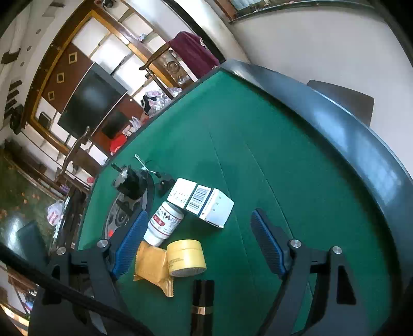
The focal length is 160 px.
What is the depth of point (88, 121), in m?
1.859
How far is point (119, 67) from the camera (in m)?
1.563
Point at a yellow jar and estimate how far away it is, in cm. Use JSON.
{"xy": [186, 257], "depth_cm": 13.7}
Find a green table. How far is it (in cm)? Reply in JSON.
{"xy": [258, 144], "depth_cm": 20.4}
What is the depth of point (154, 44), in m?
1.447
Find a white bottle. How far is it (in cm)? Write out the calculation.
Pixel: (164, 224)
Endpoints: (151, 217), (172, 233)
Apparent span = √((172 - 151)² + (233 - 217)²) = 26 px
Actual span ≈ 3.4 cm
Distance from the camera = focal length × actual span / apparent span = 160 × 3.4 / 26 = 20.9 cm
